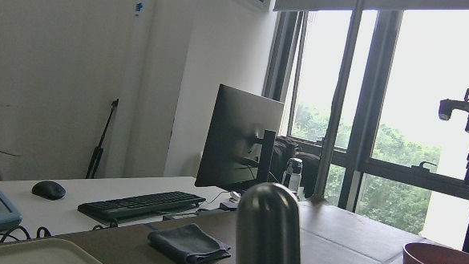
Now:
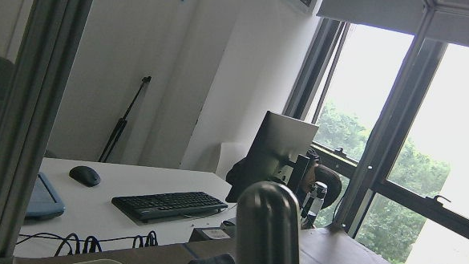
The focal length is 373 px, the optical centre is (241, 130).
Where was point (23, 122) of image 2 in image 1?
out of view
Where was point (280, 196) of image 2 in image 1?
on the gripper
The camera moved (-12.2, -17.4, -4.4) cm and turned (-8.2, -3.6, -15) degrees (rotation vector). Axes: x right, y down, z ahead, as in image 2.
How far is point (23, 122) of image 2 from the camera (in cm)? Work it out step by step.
Same point in image 1: out of view, so can't triangulate
Depth by eye ≈ 47.6 cm
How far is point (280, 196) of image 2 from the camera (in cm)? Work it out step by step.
Same point in image 1: it moves with the camera, so can't triangulate
Depth by eye ≈ 12.6 cm
